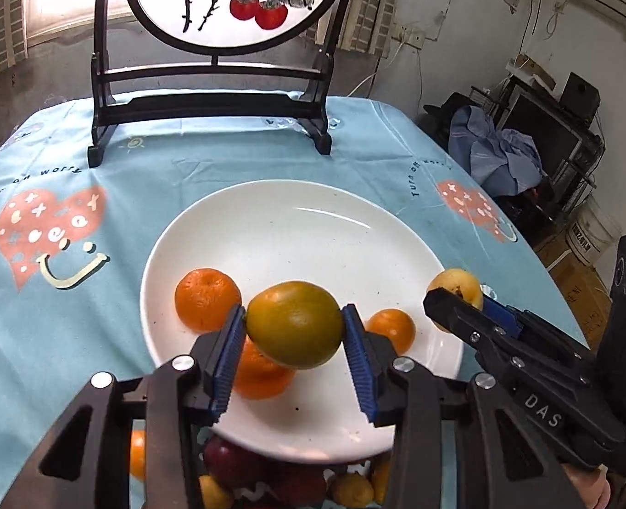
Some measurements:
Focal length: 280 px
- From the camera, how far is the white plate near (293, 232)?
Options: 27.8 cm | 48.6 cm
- 27.8 cm
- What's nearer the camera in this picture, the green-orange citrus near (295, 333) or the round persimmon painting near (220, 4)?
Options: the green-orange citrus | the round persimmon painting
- the green-orange citrus
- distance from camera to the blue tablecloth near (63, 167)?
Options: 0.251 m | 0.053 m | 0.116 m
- 0.251 m
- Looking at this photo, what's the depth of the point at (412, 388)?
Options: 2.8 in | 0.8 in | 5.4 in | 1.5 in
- 2.8 in
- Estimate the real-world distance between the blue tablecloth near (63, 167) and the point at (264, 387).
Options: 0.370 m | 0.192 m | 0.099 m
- 0.370 m
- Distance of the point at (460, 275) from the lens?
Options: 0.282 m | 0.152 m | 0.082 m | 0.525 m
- 0.152 m
